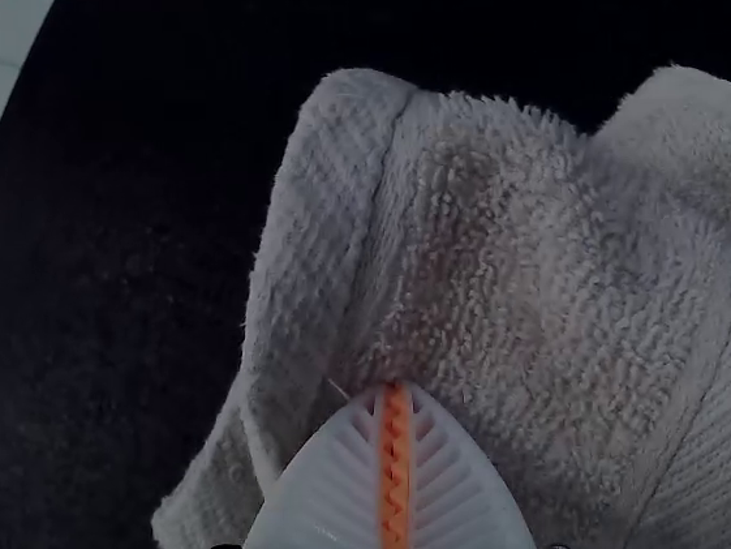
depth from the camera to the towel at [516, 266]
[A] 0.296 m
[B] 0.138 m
[B] 0.138 m
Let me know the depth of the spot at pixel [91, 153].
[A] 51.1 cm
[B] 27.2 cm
[B] 27.2 cm
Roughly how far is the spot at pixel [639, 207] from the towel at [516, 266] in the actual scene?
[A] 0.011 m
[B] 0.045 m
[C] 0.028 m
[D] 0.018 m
[C] 0.028 m
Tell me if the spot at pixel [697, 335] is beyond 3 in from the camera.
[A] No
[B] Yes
[B] Yes
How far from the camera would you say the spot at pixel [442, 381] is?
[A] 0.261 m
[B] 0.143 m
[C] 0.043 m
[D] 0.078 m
[B] 0.143 m
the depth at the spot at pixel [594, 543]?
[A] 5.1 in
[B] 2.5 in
[A] 5.1 in
